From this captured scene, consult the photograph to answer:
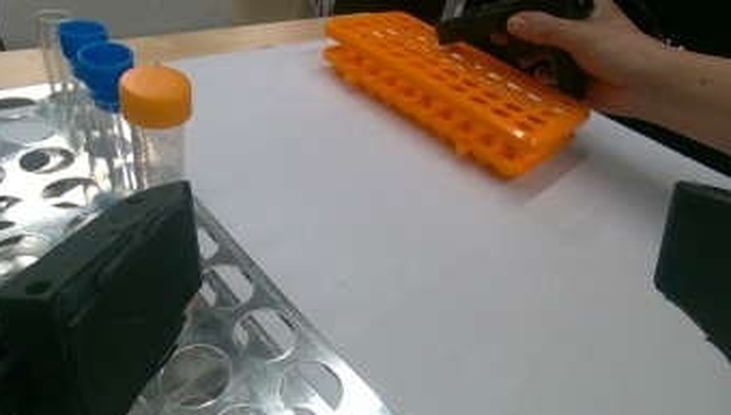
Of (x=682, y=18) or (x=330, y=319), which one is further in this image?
(x=682, y=18)

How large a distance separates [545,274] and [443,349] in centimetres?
10.4

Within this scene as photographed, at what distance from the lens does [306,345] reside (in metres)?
0.151

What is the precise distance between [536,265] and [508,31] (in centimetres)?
22.4

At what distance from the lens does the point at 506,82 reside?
1.400ft

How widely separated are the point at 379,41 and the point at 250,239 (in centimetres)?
25.2

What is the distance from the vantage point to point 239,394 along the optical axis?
0.441 ft

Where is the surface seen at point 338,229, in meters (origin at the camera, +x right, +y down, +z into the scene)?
(-0.017, 0.014, 0.303)

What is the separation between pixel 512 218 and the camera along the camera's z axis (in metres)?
0.351

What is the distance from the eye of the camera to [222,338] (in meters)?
0.146

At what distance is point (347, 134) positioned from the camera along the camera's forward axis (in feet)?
1.289

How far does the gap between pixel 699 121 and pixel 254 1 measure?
1.682 meters

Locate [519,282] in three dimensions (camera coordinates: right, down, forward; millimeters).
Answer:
(99, 48, 299)

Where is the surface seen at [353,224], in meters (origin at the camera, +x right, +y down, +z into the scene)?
(-0.008, 0.011, 0.310)

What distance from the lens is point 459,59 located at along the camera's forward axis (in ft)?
1.463

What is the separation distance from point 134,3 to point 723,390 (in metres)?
1.711

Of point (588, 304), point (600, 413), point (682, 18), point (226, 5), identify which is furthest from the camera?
point (226, 5)

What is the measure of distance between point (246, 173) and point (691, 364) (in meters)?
0.306

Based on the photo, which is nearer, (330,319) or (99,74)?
(99,74)

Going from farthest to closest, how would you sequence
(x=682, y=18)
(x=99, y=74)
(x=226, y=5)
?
(x=226, y=5), (x=682, y=18), (x=99, y=74)

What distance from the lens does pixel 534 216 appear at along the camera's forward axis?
35.8 centimetres

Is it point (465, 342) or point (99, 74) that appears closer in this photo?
point (99, 74)

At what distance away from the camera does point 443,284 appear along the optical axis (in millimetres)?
285
